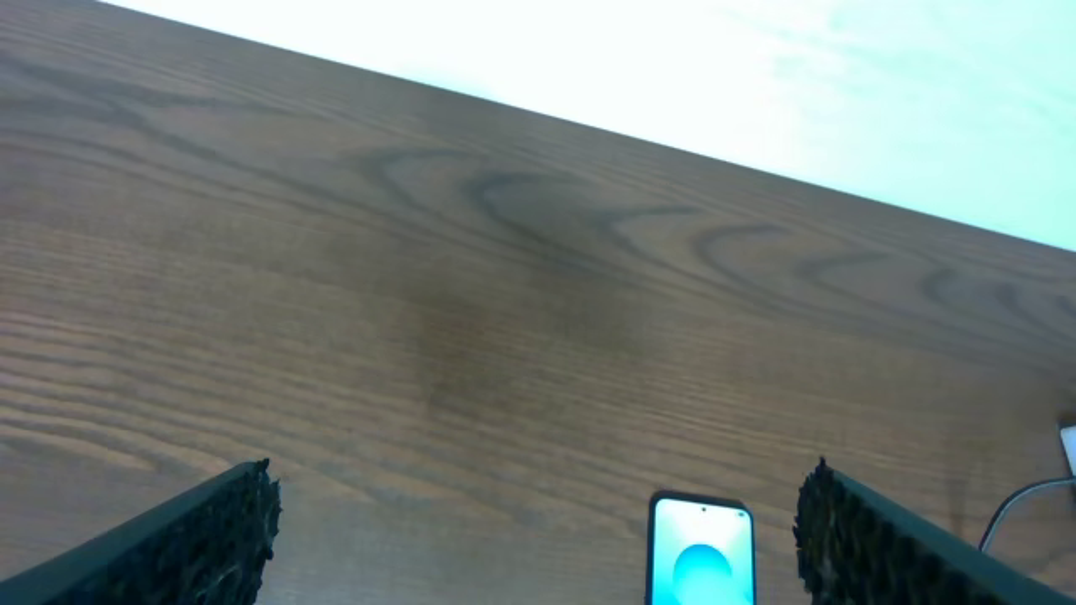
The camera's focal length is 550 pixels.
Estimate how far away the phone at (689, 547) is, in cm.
39.3
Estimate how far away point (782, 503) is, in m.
0.406
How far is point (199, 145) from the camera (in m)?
0.417
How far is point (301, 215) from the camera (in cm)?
41.3
